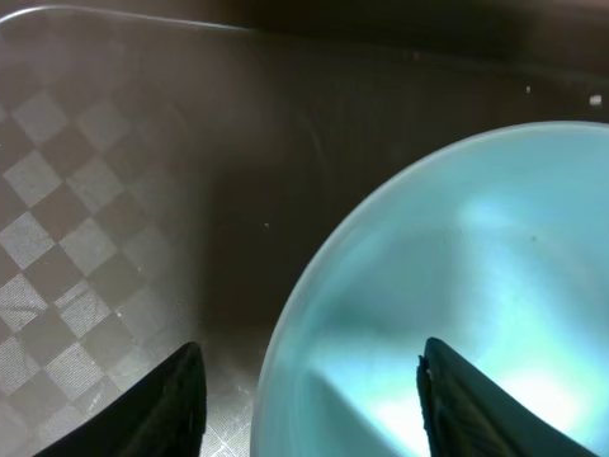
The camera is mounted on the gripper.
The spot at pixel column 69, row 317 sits 118 mm from the camera.
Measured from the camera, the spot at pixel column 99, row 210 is 120 mm away.
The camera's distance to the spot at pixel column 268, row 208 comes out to 123 mm.
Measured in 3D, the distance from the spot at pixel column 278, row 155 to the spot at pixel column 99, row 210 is 55 mm.
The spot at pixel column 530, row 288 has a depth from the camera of 118 mm.
